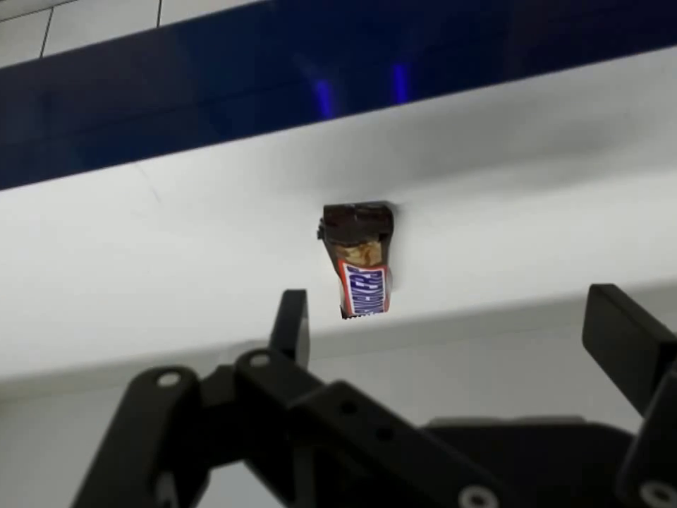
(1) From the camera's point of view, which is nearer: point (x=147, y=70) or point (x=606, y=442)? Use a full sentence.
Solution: From the camera's viewpoint, the closer of point (x=147, y=70) and point (x=606, y=442) is point (x=606, y=442).
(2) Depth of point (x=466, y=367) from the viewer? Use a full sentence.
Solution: The distance from the camera to point (x=466, y=367) is 44.9 cm.
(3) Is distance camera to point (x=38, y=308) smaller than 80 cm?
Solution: Yes
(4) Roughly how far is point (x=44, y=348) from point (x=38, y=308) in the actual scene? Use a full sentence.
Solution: As the crow flies, point (x=44, y=348) to point (x=38, y=308) is 8.9 cm.
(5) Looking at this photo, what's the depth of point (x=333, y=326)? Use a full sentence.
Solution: The camera sees point (x=333, y=326) at a depth of 40.5 cm.
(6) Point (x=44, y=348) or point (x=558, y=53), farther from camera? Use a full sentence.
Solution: Of point (x=44, y=348) and point (x=558, y=53), the more distant from the viewpoint is point (x=44, y=348).
